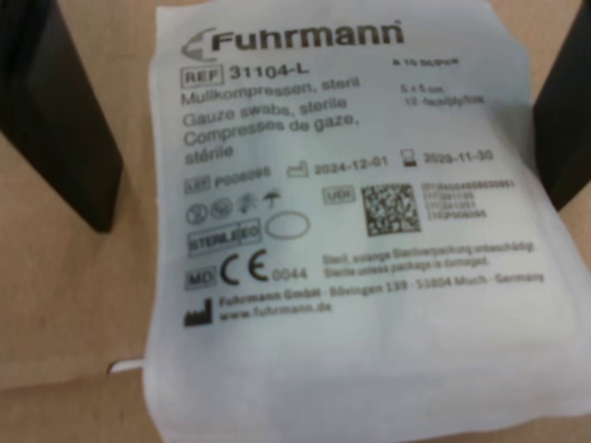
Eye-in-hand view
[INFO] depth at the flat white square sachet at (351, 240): 9.8 cm.
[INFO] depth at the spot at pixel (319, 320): 9.2 cm.
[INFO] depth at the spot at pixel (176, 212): 10.3 cm.
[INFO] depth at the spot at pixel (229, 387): 8.9 cm.
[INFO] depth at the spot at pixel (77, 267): 10.6 cm.
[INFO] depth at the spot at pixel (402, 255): 9.8 cm.
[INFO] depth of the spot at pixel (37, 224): 10.9 cm.
